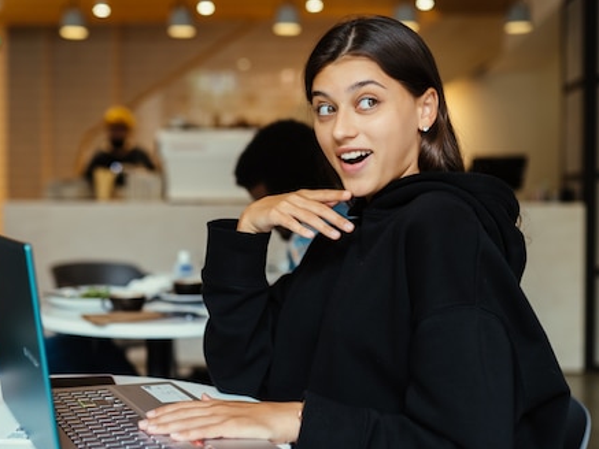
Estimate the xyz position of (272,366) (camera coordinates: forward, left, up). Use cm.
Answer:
(139, 4, -23)

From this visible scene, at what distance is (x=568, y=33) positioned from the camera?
6025 millimetres

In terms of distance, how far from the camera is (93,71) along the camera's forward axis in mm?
9706

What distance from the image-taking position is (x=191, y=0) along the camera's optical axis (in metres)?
7.94

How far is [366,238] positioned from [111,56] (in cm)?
898

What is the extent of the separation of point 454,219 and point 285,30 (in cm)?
564

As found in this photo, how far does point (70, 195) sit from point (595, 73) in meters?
3.51

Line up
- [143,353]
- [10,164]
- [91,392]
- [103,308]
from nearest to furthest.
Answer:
[91,392] → [103,308] → [143,353] → [10,164]

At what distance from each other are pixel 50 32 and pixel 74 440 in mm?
9192

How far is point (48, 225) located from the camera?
540 centimetres

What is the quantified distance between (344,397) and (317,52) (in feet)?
1.66

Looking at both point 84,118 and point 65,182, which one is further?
point 84,118

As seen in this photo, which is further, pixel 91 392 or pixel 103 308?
pixel 103 308

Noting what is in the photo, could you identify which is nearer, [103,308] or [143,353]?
[103,308]

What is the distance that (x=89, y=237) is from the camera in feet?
17.8

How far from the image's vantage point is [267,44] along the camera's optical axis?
31.9ft

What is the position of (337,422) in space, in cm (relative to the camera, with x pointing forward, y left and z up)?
(105, -5, -24)

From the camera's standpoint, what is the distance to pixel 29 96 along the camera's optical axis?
9.57m

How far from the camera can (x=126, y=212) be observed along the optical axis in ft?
17.7

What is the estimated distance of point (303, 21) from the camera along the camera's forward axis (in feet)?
31.2

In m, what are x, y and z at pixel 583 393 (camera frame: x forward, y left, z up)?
(4.85, -1.58, -0.94)

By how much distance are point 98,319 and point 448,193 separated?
51.3 inches

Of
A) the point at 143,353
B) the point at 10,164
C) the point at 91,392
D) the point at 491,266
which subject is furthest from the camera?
the point at 10,164
